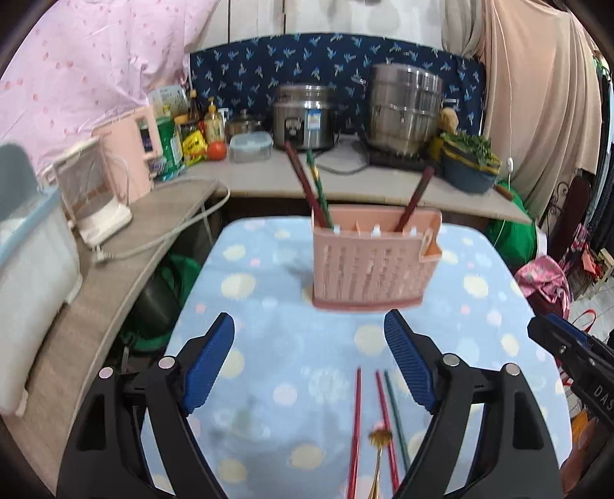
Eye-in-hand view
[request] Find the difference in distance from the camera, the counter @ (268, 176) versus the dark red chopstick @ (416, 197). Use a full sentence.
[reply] The camera's distance to the counter @ (268, 176) is greater than its distance to the dark red chopstick @ (416, 197) by 14.3 inches.
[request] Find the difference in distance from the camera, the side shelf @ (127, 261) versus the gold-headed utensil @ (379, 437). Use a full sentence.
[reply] The camera's distance to the side shelf @ (127, 261) is greater than its distance to the gold-headed utensil @ (379, 437) by 5.4 inches.
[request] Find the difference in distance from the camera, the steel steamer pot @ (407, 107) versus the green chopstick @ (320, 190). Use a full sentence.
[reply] The camera's distance to the steel steamer pot @ (407, 107) is greater than its distance to the green chopstick @ (320, 190) by 11.6 inches.
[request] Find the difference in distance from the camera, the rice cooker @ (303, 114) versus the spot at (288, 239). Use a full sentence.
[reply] The camera's distance to the rice cooker @ (303, 114) is greater than its distance to the spot at (288, 239) by 8.7 inches.
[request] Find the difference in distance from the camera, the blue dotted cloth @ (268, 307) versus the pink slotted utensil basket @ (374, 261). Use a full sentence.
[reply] The camera's distance to the blue dotted cloth @ (268, 307) is greater than its distance to the pink slotted utensil basket @ (374, 261) by 2.8 inches.
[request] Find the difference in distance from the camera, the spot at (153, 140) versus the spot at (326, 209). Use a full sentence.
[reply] The camera's distance to the spot at (153, 140) is greater than its distance to the spot at (326, 209) by 6.8 inches.
